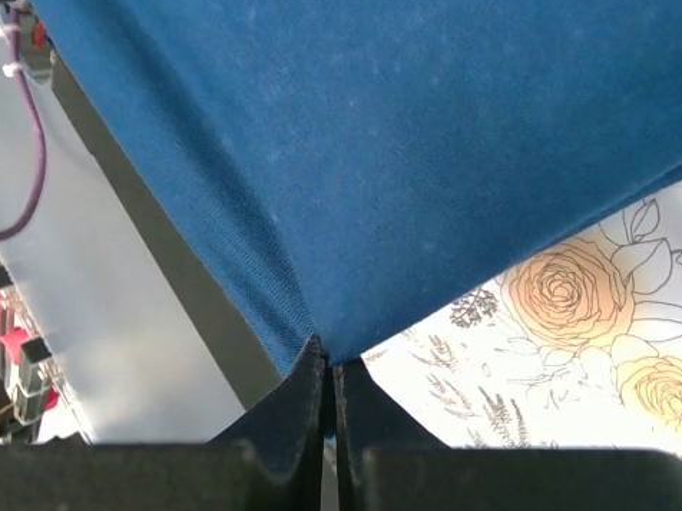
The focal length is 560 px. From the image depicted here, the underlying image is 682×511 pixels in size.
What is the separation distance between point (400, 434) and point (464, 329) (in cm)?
13.2

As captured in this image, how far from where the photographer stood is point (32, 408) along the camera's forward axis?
815mm

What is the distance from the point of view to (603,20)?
0.119 m

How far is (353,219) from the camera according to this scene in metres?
0.140

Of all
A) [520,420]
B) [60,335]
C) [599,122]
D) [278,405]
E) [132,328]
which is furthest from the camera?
[60,335]

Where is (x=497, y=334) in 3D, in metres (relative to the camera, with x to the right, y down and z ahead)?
(0.056, 0.028, 0.199)

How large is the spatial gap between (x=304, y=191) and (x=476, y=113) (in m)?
0.047

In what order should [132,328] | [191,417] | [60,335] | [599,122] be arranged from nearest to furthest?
1. [599,122]
2. [191,417]
3. [132,328]
4. [60,335]

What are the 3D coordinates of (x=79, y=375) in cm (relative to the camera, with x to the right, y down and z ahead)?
(-29.3, 13.5, 62.3)

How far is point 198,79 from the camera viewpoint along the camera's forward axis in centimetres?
16.3

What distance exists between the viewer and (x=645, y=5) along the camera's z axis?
116mm

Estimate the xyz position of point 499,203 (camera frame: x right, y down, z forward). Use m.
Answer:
(0.037, -0.012, 0.132)

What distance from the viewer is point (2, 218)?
25.12 inches

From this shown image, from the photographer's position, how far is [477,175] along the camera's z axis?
0.131m

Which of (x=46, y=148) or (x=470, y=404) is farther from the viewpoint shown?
(x=46, y=148)

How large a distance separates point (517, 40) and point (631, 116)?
3.0 cm

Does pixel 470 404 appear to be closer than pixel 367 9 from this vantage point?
No

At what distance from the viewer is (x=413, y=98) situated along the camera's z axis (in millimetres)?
133

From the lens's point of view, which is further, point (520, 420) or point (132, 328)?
point (132, 328)

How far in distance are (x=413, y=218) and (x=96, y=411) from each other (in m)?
0.591

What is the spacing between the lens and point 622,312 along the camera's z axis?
16.5cm

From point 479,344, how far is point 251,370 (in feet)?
0.545

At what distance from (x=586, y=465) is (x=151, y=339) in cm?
43.3
